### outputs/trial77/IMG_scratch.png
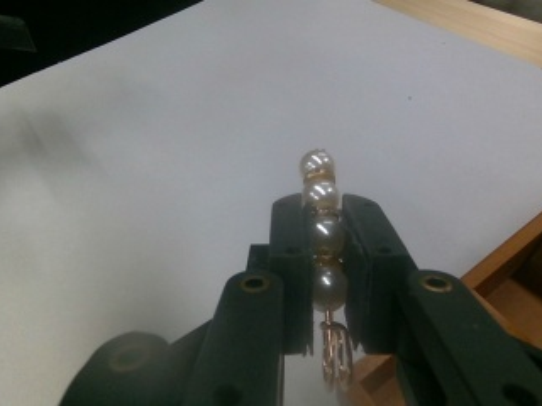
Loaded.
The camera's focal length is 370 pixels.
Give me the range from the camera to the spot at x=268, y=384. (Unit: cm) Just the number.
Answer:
4.7
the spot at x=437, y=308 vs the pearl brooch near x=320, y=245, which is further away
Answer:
pearl brooch near x=320, y=245
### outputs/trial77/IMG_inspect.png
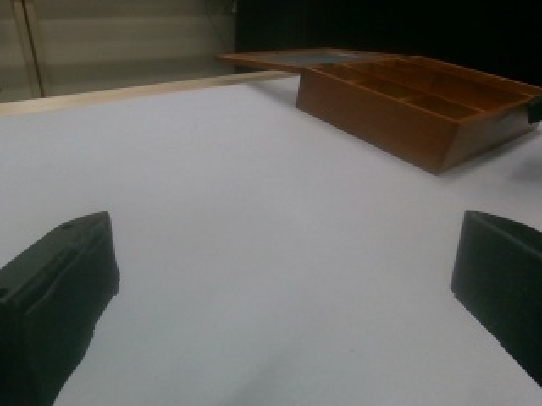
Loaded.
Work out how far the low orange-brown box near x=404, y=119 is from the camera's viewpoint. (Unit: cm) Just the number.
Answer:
35.8
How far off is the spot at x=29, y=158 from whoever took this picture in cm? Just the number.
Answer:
28.5
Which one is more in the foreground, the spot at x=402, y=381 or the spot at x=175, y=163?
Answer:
spot at x=402, y=381
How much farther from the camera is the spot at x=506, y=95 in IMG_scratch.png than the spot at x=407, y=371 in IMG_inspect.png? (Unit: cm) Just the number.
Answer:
11.0
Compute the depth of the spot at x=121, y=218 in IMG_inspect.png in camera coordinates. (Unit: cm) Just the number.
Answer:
23.7
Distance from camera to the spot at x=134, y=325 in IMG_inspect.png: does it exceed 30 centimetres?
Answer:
no
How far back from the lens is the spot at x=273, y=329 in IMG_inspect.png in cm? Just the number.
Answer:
18.4
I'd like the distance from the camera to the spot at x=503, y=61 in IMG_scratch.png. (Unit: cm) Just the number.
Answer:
31.2
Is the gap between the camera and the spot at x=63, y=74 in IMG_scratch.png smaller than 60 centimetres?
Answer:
yes
